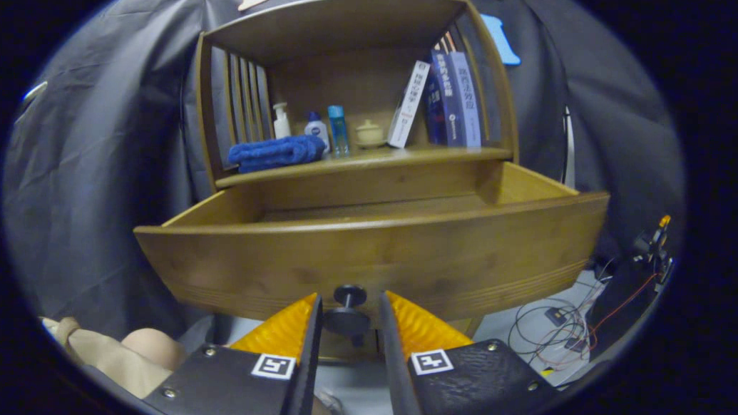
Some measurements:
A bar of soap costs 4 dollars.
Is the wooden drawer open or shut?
It is open.
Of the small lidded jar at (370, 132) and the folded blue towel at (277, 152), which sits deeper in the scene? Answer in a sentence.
The small lidded jar sits farther back.
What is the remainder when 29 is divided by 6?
The remainder is 5.
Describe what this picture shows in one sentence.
A gripper with orange fingers is at the knob of a wooden cabinet drawer, below a shelf holding bottles, a blue towel, a small pot and some books.
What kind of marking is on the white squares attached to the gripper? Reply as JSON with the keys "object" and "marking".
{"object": "white squares on the gripper", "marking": "black blocky marker pattern"}
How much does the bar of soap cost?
The bar of soap costs 4 dollars.
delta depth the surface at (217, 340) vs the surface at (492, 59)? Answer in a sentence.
I'd say 24.0 centimetres.
